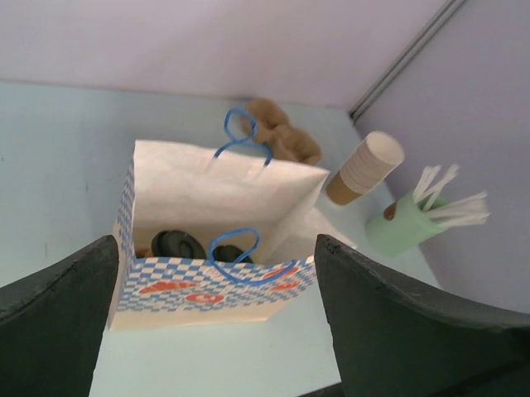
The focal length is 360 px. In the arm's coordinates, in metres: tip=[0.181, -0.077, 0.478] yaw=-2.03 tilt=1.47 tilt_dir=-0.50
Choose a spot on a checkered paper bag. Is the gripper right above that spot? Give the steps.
Checkered paper bag: at (204, 192)
Going straight down, the gripper lands at: (113, 377)
Gap right in the picture: about 0.080 m
Gap up in the picture: about 0.235 m
Picture right, in the arm's axes = (cos(yaw), sin(yaw)) = (cos(-2.03), sin(-2.03)) = (-0.443, -0.896)
Picture up, in the arm's axes = (-sin(yaw), cos(yaw)) = (0.896, -0.443)
Move = gap right * picture right + gap up * picture up = 0.080 * (-0.443, -0.896) + 0.235 * (0.896, -0.443) = (0.175, -0.176) m
New position = tip + move = (0.181, -0.077) + (0.175, -0.176) = (0.356, -0.253) m
Distance to move = sqrt(0.175^2 + (-0.176)^2) = 0.248 m
Lined up (within 0.02 m)? 0.248 >= 0.02, so no
